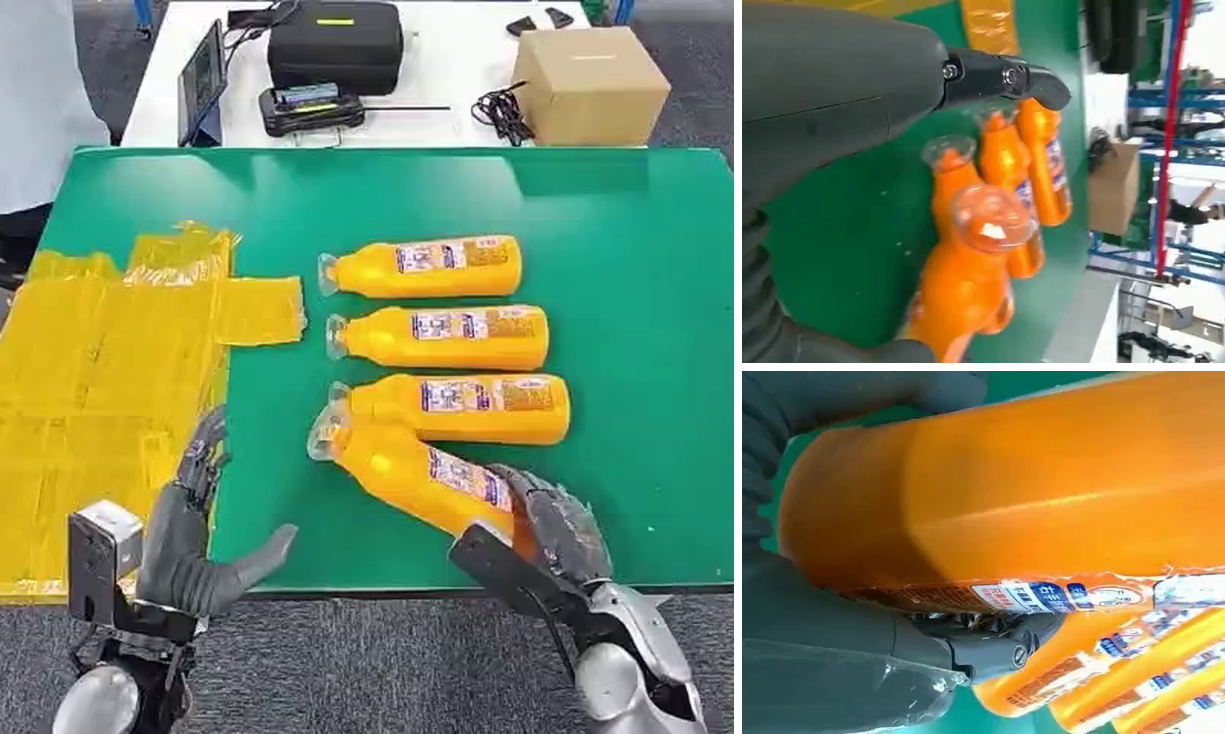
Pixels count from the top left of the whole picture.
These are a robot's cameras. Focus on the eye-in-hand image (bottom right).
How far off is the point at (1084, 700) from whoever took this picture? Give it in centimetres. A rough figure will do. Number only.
29
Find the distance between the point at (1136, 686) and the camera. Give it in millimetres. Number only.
277
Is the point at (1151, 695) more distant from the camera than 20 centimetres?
Yes.
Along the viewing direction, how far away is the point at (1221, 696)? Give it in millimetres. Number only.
343
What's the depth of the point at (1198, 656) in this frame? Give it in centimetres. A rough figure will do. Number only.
26
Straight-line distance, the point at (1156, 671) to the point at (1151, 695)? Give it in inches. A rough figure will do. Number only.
1
